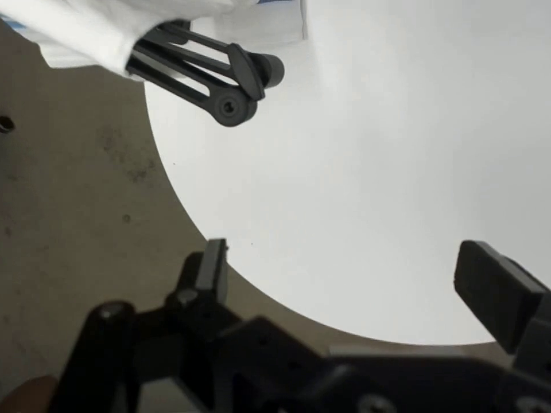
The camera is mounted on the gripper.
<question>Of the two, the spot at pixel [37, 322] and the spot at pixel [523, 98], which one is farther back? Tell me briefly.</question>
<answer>The spot at pixel [37, 322] is further away.</answer>
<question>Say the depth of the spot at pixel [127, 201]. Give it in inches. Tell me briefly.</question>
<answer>About 65.1 inches.</answer>
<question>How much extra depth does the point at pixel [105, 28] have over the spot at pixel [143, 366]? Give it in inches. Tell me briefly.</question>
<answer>Something like 6.1 inches.</answer>
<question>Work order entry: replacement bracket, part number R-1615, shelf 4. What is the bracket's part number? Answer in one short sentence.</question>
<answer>The bracket's part number is R-1615.</answer>
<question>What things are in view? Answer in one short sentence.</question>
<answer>In view are a round table, a black jointed part, white material with some blue, black gripper jaws and the floor.</answer>
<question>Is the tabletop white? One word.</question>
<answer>Yes</answer>
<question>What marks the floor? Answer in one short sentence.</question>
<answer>The floor has dark spots and smudges on it.</answer>
